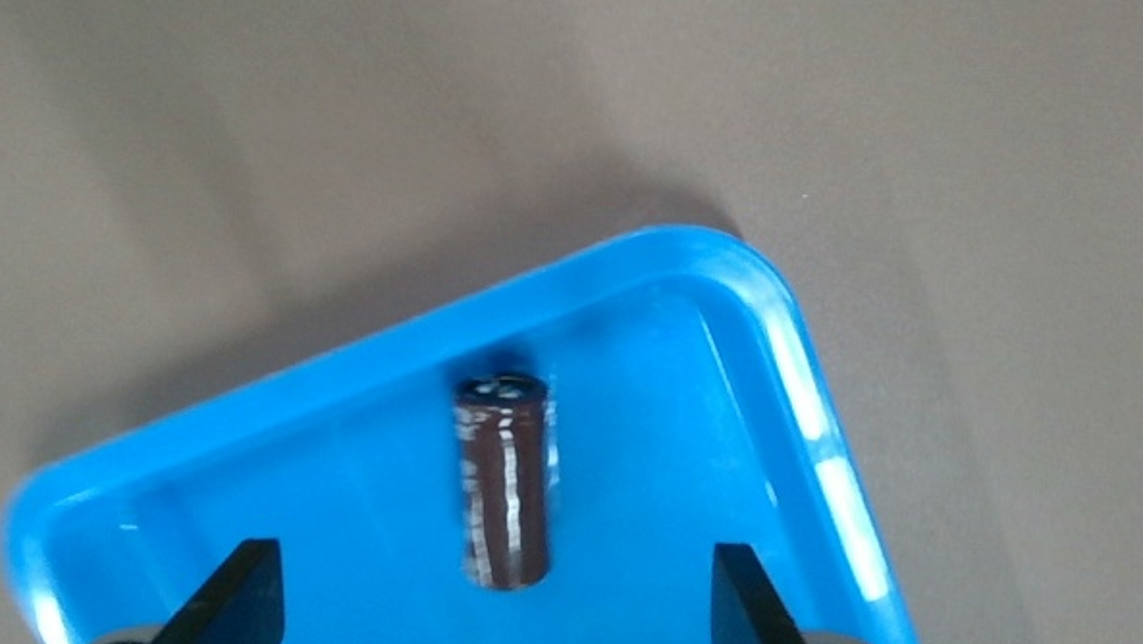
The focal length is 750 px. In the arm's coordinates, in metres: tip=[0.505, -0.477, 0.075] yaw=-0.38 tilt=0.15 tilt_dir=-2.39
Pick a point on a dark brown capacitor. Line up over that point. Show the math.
Dark brown capacitor: at (502, 479)
Where the gripper would land: (520, 473)
Error right in the picture ≈ -0.006 m
Error up in the picture ≈ -0.002 m
Picture right, in the arm's axes = (cos(yaw), sin(yaw)) = (cos(-0.38), sin(-0.38)) = (0.929, -0.371)
Picture up, in the arm's axes = (-sin(yaw), cos(yaw)) = (0.371, 0.929)
Move = error right · picture right + error up · picture up = -0.006 · (0.929, -0.371) + (-0.002) · (0.371, 0.929) = (-0.006, 0.000) m
Target = tip + move = (0.505, -0.477) + (-0.006, 0.000) = (0.499, -0.477) m
Distance to move = √((-0.006)² + 0.000²) = 0.006 m
Lined up before the move (within 0.02 m)? 0.006 < 0.02, so yes
